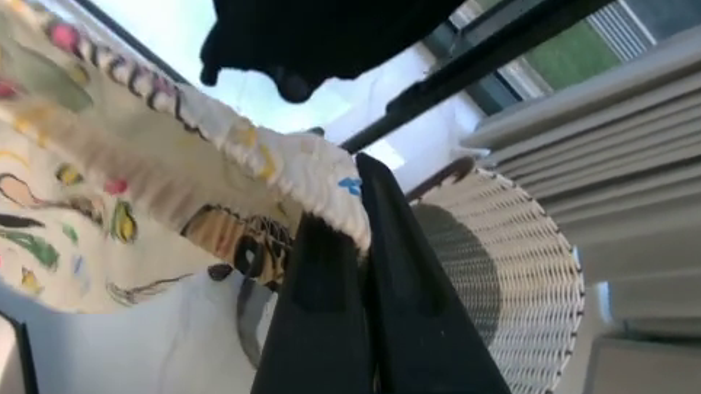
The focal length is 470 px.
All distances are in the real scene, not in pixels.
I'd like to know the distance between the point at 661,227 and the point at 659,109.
About 35.5 cm
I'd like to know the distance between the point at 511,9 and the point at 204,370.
About 113.2 cm
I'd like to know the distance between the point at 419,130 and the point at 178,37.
About 71.7 cm
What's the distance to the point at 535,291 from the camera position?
About 87.5 cm
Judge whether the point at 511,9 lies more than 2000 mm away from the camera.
No
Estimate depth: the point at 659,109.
About 111.5 cm
